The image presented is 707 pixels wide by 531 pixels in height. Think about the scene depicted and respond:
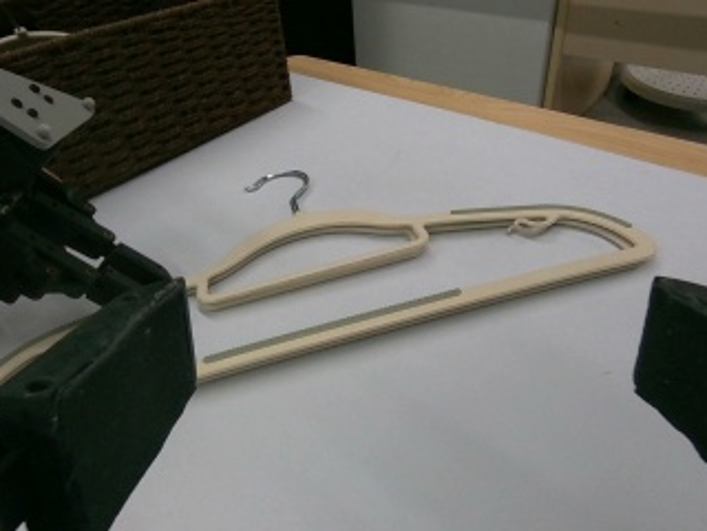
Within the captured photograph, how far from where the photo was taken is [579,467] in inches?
8.08

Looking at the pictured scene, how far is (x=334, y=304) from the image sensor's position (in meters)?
0.298

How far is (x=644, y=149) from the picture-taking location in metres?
0.431

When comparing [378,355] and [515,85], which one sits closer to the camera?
[378,355]

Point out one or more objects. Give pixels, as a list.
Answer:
- hanger [345,235]

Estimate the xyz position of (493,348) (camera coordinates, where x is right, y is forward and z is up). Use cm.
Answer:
(7.7, 25.9, -4.5)

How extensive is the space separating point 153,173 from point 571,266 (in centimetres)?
36.7

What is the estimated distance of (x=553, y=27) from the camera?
1.320 meters

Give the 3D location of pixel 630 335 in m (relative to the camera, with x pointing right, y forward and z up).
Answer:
(0.151, 0.255, -0.038)

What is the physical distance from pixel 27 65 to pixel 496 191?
1.180 ft

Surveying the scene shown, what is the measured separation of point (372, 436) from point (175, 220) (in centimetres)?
24.9

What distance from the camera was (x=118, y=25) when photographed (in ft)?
1.272

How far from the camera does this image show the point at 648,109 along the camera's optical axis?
1.682 meters

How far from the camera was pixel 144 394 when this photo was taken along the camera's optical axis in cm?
7.4

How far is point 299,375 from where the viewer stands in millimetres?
260

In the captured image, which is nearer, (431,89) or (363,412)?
(363,412)

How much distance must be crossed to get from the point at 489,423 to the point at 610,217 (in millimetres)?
187

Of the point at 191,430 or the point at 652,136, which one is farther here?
the point at 652,136
